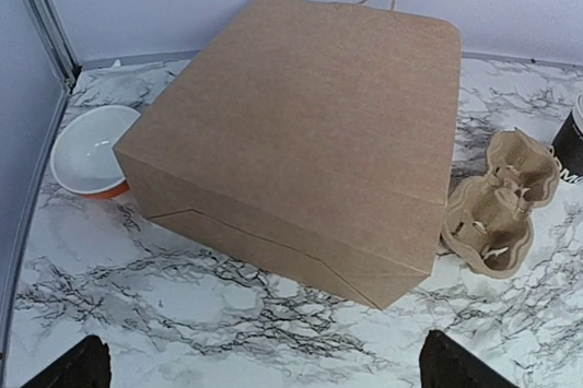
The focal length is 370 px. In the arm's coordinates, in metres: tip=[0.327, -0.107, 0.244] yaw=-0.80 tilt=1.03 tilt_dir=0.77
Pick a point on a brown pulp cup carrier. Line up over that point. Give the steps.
Brown pulp cup carrier: pixel (488, 230)
Spot straight below the gripper: (265, 379)
Offset right in the image ~ 0.252 m
Offset up in the image ~ 0.132 m
Image right, in the arm's axes = (cos(yaw), sin(yaw)) = (cos(-0.80), sin(-0.80)) = (0.697, -0.717)
Image up, in the arm's axes = (-sin(yaw), cos(yaw)) = (0.717, 0.697)
Move = offset right * image right + offset up * image up = 0.252 * (0.697, -0.717) + 0.132 * (0.717, 0.697) = (0.270, -0.089) m
Goal = tip + move = (0.327, -0.107) + (0.270, -0.089) = (0.597, -0.196) m
Length of the move = sqrt(0.270**2 + (-0.089)**2) = 0.284 m
Lined up before moving (within 0.02 m)? 0.284 >= 0.02, so no
